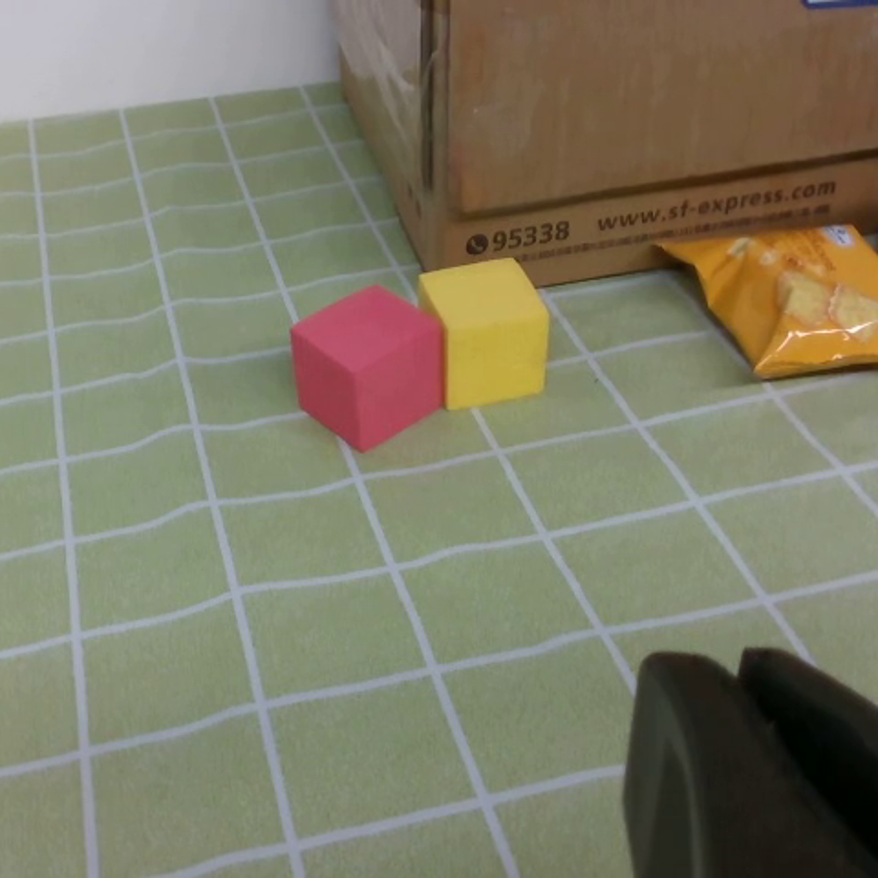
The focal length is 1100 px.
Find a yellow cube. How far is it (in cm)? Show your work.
Location: (494, 315)
Edge pixels: (475, 264), (505, 399)
Span in the image = sqrt((505 - 475)^2 + (399 - 264)^2) = 138 px
Real span: about 4.8 cm
Depth = focal length * real span / span in the image = 1100 * 4.8 / 138 = 38.3 cm
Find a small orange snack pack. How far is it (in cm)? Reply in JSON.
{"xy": [794, 293], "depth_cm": 37.5}
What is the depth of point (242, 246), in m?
0.482
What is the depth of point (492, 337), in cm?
36.7
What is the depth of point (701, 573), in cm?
32.1
